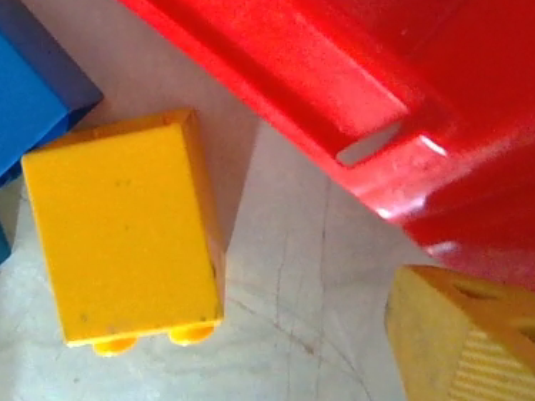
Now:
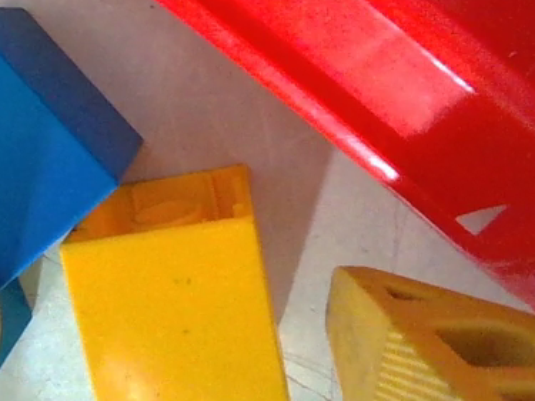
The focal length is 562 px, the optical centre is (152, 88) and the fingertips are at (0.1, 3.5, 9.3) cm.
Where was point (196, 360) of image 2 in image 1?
[136, 252]
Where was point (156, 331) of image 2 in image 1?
[102, 228]
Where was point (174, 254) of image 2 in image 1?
[119, 160]
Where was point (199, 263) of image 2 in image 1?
[137, 166]
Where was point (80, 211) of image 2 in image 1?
[40, 132]
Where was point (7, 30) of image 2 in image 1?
out of view
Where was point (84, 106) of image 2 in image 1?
[46, 53]
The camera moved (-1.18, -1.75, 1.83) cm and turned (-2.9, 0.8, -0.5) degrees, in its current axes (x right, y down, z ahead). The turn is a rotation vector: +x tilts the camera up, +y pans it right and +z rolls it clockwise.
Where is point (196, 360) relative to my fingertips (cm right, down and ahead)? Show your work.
Same point in image 1: (136, 252)
Lens distortion: small
With the camera's turn undone = (136, 252) rotated by (2.9, -0.8, 0.5) degrees = (127, 221)
Parallax in y = 221 - 360 = -139 px
Pixels from centre = 221 - 88 = 133 px
Depth = (focal length * move down - pixels from centre * move ahead) / parallax = (562 * (-1.75) - 133 * 1.83) / (-139) = (-983.5 - 243.39) / (-139) = -1226.89 / (-139) = 8.8 cm
Right of the camera = (x - centre x) * depth / focal length = (196 - 152) * 8.8 / 562 = 0.7 cm
Down from the camera = (y - centre y) * depth / focal length = (360 - 88) * 8.8 / 562 = 4.3 cm
From the fingertips = (right, down, depth) - fingertips = (0.7, 4.3, 8.8) - (0.1, 3.5, 9.3) = (0.6, 0.8, -0.5) cm
Would closing now pinch that exact spot? yes
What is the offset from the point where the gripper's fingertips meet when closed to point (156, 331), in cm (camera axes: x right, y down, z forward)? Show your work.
Same point in image 1: (102, 228)
Lens distortion: small
With the camera's turn undone = (102, 228) rotated by (2.9, -0.8, 0.5) degrees = (94, 198)
Parallax in y = 198 - 331 = -133 px
Pixels from centre = 198 - 88 = 110 px
Depth = (focal length * move down - pixels from centre * move ahead) / parallax = (562 * (-1.75) - 110 * 1.83) / (-133) = (-983.5 - 201.3) / (-133) = -1184.8 / (-133) = 8.9 cm
Right of the camera = (x - centre x) * depth / focal length = (156 - 152) * 8.9 / 562 = 0.1 cm
Down from the camera = (y - centre y) * depth / focal length = (331 - 88) * 8.9 / 562 = 3.8 cm
From the fingertips = (right, down, depth) - fingertips = (0.1, 3.8, 8.9) - (0.1, 3.5, 9.3) = (0.0, 0.3, -0.4) cm
Would closing now pinch that exact spot? yes
